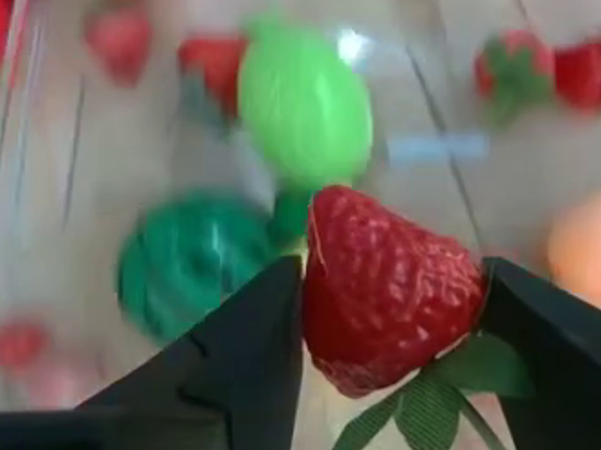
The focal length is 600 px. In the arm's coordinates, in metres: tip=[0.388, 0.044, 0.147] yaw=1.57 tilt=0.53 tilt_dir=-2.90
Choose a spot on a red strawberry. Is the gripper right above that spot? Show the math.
Red strawberry: pixel (389, 284)
Spot straight below the gripper: (408, 283)
Error right in the image ≈ -0.002 m
Error up in the image ≈ 0.000 m
Image right, in the arm's axes = (cos(yaw), sin(yaw)) = (cos(1.57), sin(1.57)) = (0.001, 1.000)
Image up, in the arm's axes = (-sin(yaw), cos(yaw)) = (-1.000, 0.001)
Move = error right · image right + error up · image up = -0.002 · (0.001, 1.000) + 0.000 · (-1.000, 0.001) = (0.000, -0.002) m
Goal = tip + move = (0.388, 0.044) + (0.000, -0.002) = (0.388, 0.042) m
Length of the move = √(0.000² + (-0.002)²) = 0.002 m
Lined up (within 0.02 m)? 0.002 < 0.02, so yes
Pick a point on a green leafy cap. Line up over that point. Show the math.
Green leafy cap: pixel (426, 414)
Spot straight below the gripper: (408, 283)
Error right in the image ≈ 0.003 m
Error up in the image ≈ -0.021 m
Image right, in the arm's axes = (cos(yaw), sin(yaw)) = (cos(1.57), sin(1.57)) = (0.001, 1.000)
Image up, in the arm's axes = (-sin(yaw), cos(yaw)) = (-1.000, 0.001)
Move = error right · image right + error up · image up = 0.003 · (0.001, 1.000) + (-0.021) · (-1.000, 0.001) = (0.021, 0.003) m
Goal = tip + move = (0.388, 0.044) + (0.021, 0.003) = (0.409, 0.047) m
Length of the move = √(0.021² + 0.003²) = 0.021 m
Lined up before the move (within 0.02 m)? 0.021 ≥ 0.02, so no
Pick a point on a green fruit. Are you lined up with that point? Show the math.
Green fruit: pixel (305, 101)
Spot straight below the gripper: (408, 283)
Error right in the image ≈ -0.043 m
Error up in the image ≈ 0.066 m
Image right, in the arm's axes = (cos(yaw), sin(yaw)) = (cos(1.57), sin(1.57)) = (0.001, 1.000)
Image up, in the arm's axes = (-sin(yaw), cos(yaw)) = (-1.000, 0.001)
Move = error right · image right + error up · image up = -0.043 · (0.001, 1.000) + 0.066 · (-1.000, 0.001) = (-0.066, -0.043) m
Goal = tip + move = (0.388, 0.044) + (-0.066, -0.043) = (0.322, 0.001) m
Length of the move = √((-0.066)² + (-0.043)²) = 0.079 m
Lined up (within 0.02 m)? 0.079 ≥ 0.02, so no
